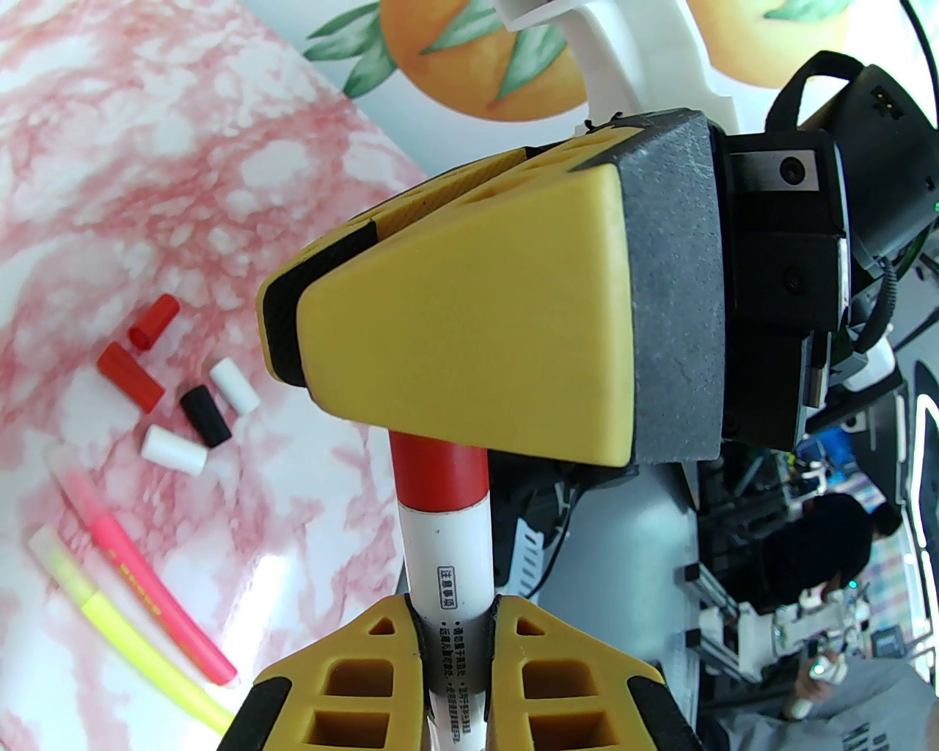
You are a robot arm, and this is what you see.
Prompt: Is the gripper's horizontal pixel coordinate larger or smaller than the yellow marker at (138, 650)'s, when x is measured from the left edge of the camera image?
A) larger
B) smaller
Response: A

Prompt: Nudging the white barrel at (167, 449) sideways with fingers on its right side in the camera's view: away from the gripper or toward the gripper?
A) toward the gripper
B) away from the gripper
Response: B

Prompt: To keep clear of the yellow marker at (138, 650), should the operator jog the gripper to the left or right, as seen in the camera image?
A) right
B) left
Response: A

